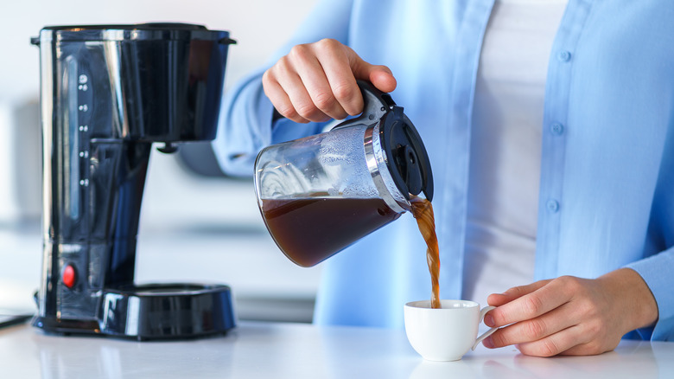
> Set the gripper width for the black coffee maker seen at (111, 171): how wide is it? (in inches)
6.7in
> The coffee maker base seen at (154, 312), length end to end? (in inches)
7.7in
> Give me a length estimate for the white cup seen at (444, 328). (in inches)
3.2in
